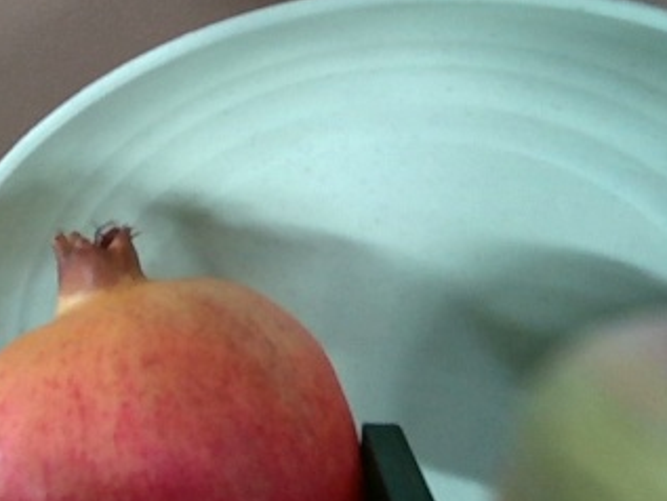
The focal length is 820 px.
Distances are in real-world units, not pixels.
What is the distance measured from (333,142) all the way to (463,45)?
3.2cm

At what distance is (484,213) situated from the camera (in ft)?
0.578

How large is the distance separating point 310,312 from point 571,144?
0.067 metres

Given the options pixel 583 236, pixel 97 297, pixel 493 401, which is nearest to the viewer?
pixel 97 297

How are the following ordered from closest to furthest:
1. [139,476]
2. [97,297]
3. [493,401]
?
[139,476] < [97,297] < [493,401]

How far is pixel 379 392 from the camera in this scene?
20.2 centimetres

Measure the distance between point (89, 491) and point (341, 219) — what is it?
8.1 centimetres

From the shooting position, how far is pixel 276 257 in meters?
0.183

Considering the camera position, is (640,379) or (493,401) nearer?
(640,379)

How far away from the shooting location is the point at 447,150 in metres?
0.168

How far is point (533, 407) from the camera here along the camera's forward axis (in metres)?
0.185

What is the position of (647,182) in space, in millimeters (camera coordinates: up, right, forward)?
(14, 62, 171)

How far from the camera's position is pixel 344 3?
0.142 metres

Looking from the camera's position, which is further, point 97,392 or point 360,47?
point 360,47

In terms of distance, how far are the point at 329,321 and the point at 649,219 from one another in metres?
0.071

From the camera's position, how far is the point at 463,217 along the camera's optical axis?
0.176 meters

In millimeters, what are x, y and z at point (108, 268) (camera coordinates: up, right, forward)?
(-3, -41, 147)

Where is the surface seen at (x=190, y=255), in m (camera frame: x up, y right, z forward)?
(-0.001, -0.032, 0.183)

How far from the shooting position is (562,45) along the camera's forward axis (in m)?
0.150

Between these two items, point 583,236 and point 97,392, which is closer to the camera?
point 97,392

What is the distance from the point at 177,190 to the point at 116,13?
0.040 metres

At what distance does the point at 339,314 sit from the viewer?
0.191m

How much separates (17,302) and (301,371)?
0.265ft
